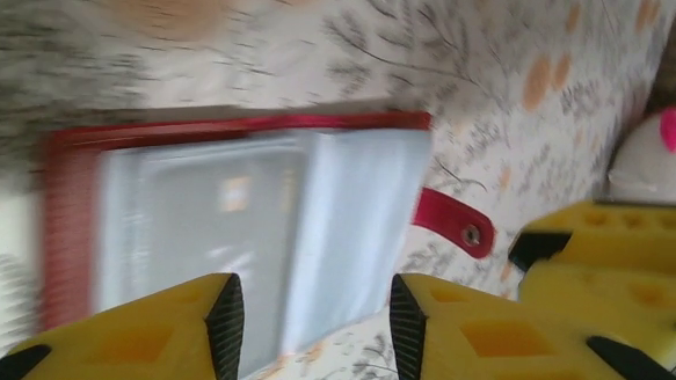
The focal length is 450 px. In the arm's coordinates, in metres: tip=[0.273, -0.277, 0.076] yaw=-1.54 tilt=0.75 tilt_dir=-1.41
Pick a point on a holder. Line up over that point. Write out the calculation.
Holder: at (67, 220)
Spot straight below the gripper: (192, 202)
Error right in the image ~ -0.030 m
Error up in the image ~ 0.003 m
Image right, in the arm's axes = (cos(yaw), sin(yaw)) = (cos(-1.54), sin(-1.54)) = (0.031, -1.000)
Image up, in the arm's axes = (-sin(yaw), cos(yaw)) = (1.000, 0.031)
Move = error right * image right + error up * image up = -0.030 * (0.031, -1.000) + 0.003 * (1.000, 0.031) = (0.002, 0.030) m
New position = tip + move = (0.273, -0.277) + (0.002, 0.030) = (0.275, -0.247) m
Length of the move = sqrt(0.002**2 + 0.030**2) = 0.030 m
Lined up before moving (within 0.02 m)? 0.030 >= 0.02, so no
